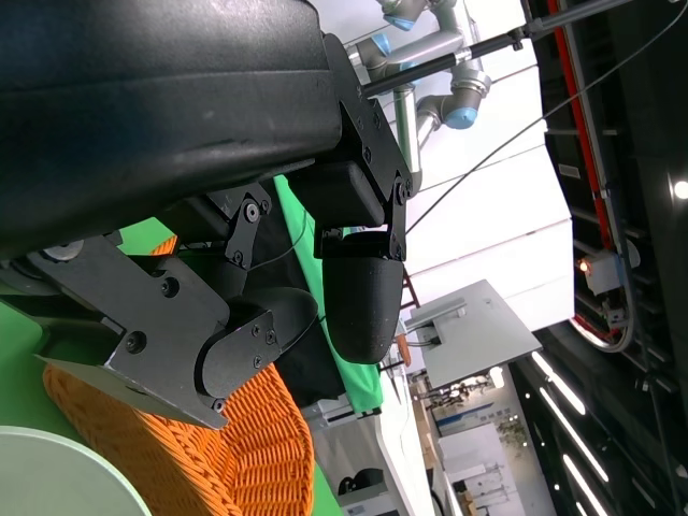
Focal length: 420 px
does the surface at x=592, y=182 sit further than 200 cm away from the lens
Yes
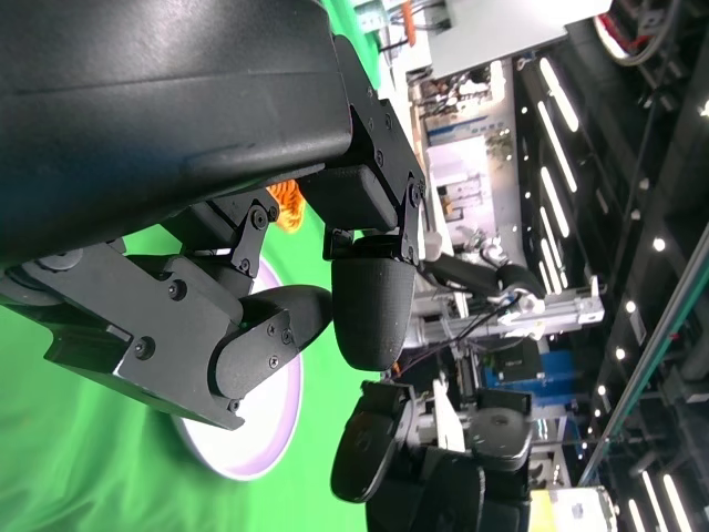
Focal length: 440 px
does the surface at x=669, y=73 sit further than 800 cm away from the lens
No
